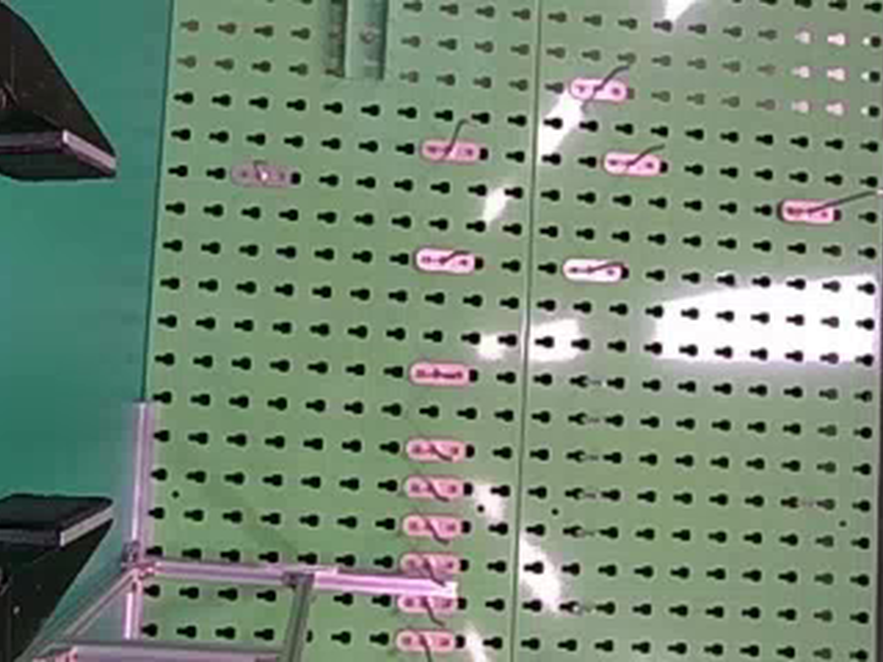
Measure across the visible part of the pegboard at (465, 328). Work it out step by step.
Actual span ≈ 98.5 cm
Endpoints: (155, 327), (876, 331)
Span in the image = sqrt((876 - 155)^2 + (331 - 327)^2) = 721 px
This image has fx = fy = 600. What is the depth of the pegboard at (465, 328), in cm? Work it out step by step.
Depth = focal length * actual span / span in the image = 600 * 98.5 / 721 = 82.0 cm
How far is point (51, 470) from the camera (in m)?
0.541
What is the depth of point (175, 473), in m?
0.771
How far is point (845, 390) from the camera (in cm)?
81.1
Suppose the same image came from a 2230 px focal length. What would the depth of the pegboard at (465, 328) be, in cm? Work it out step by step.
Depth = focal length * actual span / span in the image = 2230 * 98.5 / 721 = 304.7 cm
